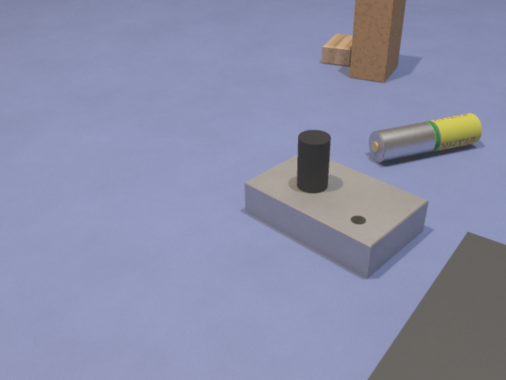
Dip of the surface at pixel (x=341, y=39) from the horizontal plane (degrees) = 0
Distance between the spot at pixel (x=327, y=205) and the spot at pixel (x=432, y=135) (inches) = 4
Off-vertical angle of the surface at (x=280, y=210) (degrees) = 0
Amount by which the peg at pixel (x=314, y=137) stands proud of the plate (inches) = 1
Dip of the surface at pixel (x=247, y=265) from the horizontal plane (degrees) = 0
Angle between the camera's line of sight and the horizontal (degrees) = 32
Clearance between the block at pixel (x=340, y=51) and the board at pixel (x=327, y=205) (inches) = 7
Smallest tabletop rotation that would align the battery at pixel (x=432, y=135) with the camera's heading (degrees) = 72
